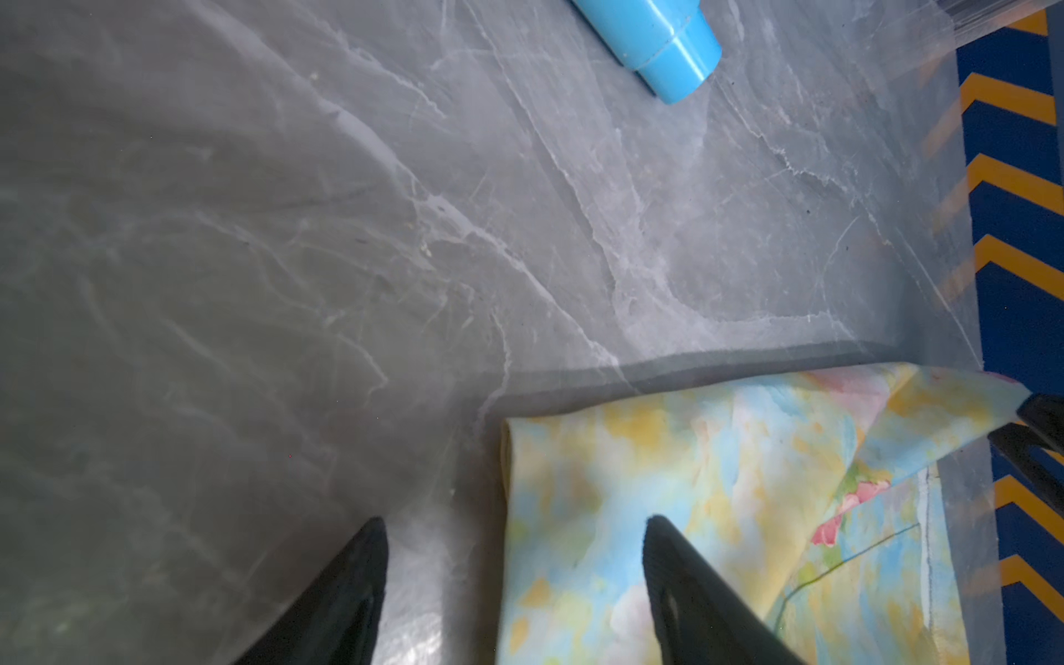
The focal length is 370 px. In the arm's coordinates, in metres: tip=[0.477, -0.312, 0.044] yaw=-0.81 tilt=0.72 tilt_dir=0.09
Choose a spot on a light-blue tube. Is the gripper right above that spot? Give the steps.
Light-blue tube: pixel (663, 41)
Where the gripper would land: (507, 534)
Offset right in the image ≈ 0.057 m
Offset up in the image ≈ 0.146 m
Image right, in the arm's axes = (cos(yaw), sin(yaw)) = (cos(-0.81), sin(-0.81)) = (0.689, -0.724)
Image up, in the arm's axes = (-sin(yaw), cos(yaw)) = (0.724, 0.689)
Move = offset right × image right + offset up × image up = 0.057 × (0.689, -0.724) + 0.146 × (0.724, 0.689) = (0.145, 0.059) m
New position = tip + move = (0.477, -0.312) + (0.145, 0.059) = (0.622, -0.253) m
Length of the move = √(0.145² + 0.059²) = 0.157 m
Lined up (within 0.02 m)? 0.157 ≥ 0.02, so no
